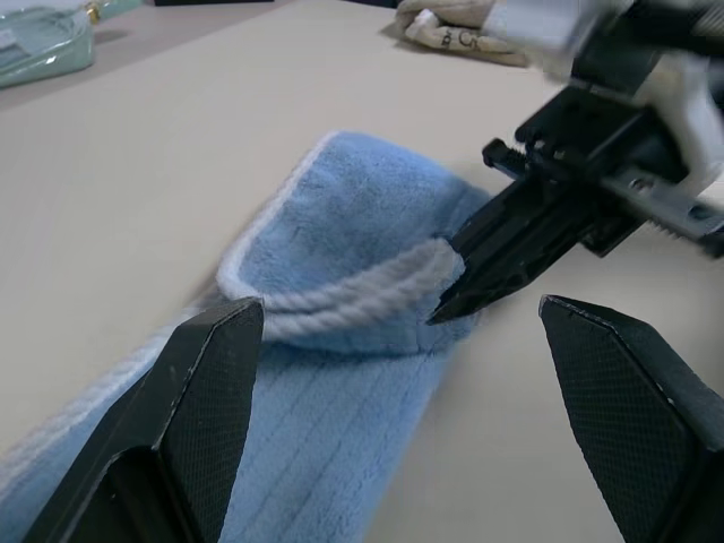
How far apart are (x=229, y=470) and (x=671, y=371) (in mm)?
72

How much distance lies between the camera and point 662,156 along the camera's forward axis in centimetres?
16.5

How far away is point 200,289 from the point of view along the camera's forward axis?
22.1 cm

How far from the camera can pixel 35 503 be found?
0.139 metres

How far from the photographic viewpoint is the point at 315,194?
0.238 meters

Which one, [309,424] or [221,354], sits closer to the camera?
[221,354]

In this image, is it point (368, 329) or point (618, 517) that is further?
point (368, 329)

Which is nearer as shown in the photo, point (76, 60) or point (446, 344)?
point (446, 344)

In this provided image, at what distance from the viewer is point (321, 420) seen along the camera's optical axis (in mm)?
164

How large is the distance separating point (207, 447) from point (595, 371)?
2.64 inches

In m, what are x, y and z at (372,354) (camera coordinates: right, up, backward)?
(0.004, -0.033, -0.183)

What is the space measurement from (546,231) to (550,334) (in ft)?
0.244

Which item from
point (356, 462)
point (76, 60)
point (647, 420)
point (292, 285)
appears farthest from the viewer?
point (76, 60)

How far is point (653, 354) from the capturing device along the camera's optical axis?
69 millimetres

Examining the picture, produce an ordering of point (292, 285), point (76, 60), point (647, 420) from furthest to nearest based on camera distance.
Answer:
point (76, 60)
point (292, 285)
point (647, 420)

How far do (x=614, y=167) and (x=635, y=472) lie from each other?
0.126 m

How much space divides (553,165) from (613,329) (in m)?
0.108

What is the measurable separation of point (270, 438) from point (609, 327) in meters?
0.121

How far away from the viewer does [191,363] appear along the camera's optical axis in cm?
6.7

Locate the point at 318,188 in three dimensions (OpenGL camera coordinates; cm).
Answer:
(-2.4, 4.6, -24.0)

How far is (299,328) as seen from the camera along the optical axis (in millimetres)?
171

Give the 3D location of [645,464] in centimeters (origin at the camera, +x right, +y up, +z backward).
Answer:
(4.2, -2.8, -6.6)

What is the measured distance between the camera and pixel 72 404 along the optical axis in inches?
6.69
